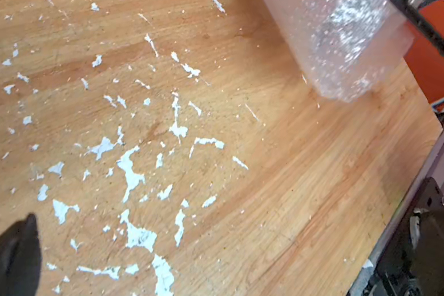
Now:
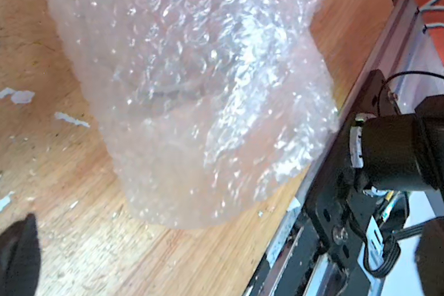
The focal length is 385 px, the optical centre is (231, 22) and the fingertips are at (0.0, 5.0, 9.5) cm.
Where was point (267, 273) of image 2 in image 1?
out of view
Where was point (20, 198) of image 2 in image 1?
[220, 199]
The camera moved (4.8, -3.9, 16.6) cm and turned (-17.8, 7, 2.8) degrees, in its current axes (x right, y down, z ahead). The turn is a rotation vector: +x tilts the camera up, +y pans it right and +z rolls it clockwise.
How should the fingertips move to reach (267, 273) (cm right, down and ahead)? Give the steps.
Same point in image 1: out of view, so can't triangulate
Depth ≈ 26.1 cm
Right of the camera ≈ 2.4 cm
Down from the camera ≈ 16.0 cm
Offset = (right, down, depth) - fingertips = (2.4, 16.0, 26.1) - (0.0, 5.0, 9.5) = (2.4, 11.0, 16.6) cm
If I closed now, would that point be between the fingertips? no
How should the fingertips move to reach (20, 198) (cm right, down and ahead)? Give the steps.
Same point in image 1: (220, 199)
Lens distortion: small
With the camera's turn undone = (220, 199) rotated by (17.8, -7, -2.8) degrees = (180, 71)
Shift in x = 180 - 20 = 160 px
Pixels from centre = 180 - 231 = -51 px
Depth = (focal length × move right - pixels from centre × move ahead) / shift = (385 × 4.8 - (-51) × 16.6) / 160 = (1848 - (-846.6)) / 160 = 2694.6 / 160 = 16.8 cm
Right of the camera ≈ -9.2 cm
Down from the camera ≈ 7.2 cm
Offset = (right, down, depth) - fingertips = (-9.2, 7.2, 16.8) - (0.0, 5.0, 9.5) = (-9.2, 2.2, 7.3) cm
If I closed now, would that point be between the fingertips? no
